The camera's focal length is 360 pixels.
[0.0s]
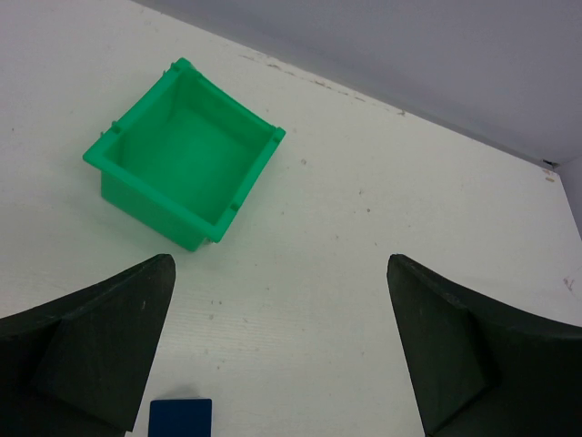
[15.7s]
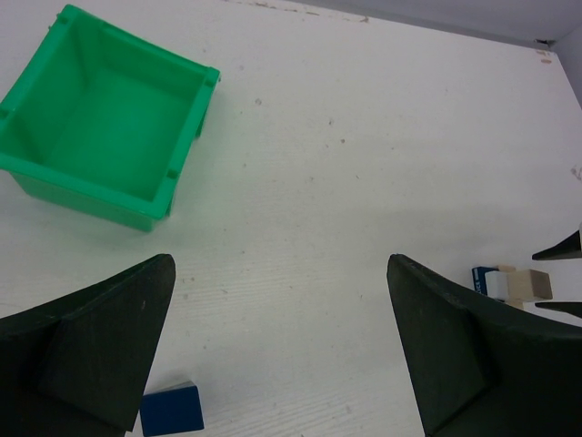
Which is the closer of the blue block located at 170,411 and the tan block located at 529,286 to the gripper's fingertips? the blue block
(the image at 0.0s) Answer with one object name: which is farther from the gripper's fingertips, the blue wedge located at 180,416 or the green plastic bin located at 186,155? the green plastic bin
